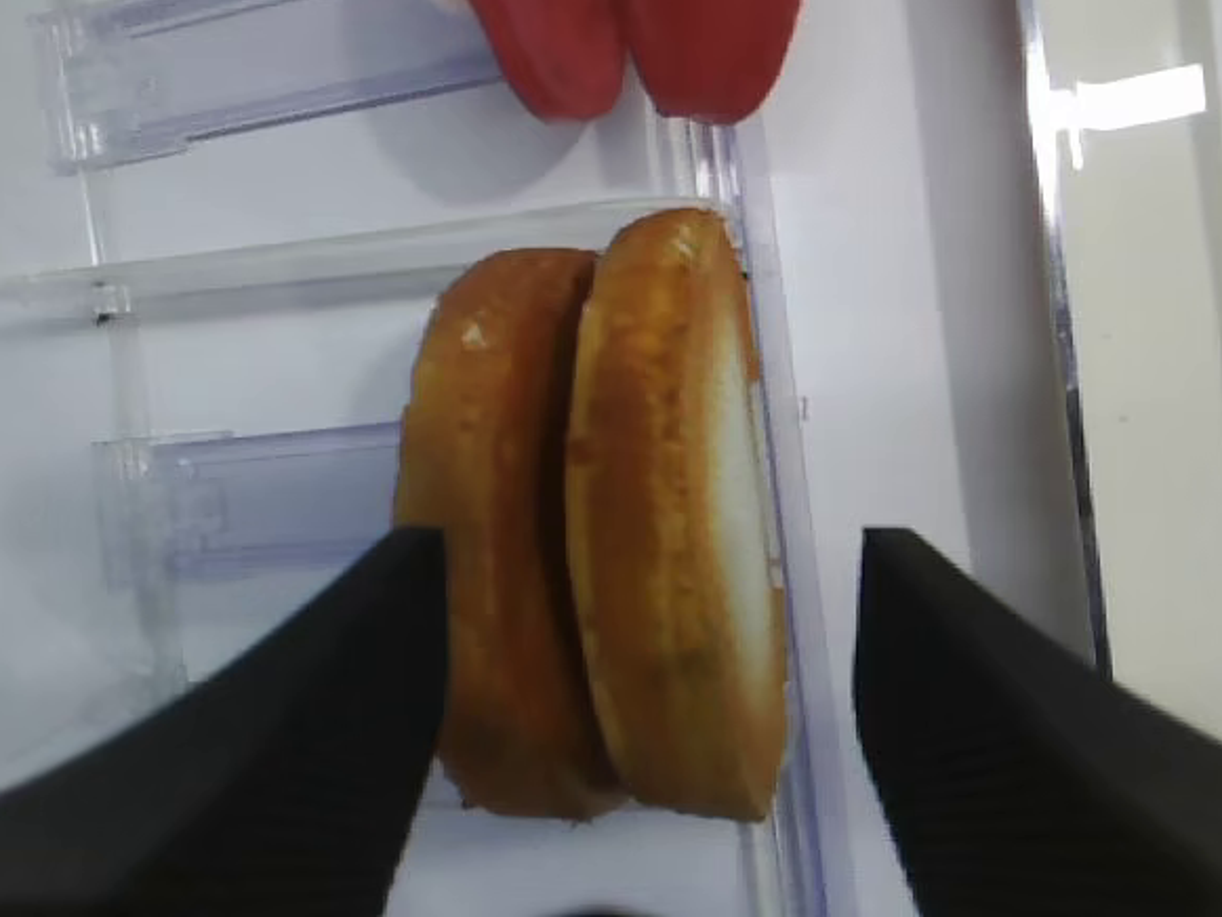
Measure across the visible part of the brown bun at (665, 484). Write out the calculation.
True size ≈ 8.7 cm
Edges: (638, 223), (701, 813)
Size in pixels = √((701 - 638)² + (813 - 223)²) = 593 px
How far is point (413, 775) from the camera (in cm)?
10.7
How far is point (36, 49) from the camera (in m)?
0.272
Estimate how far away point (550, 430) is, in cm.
14.5
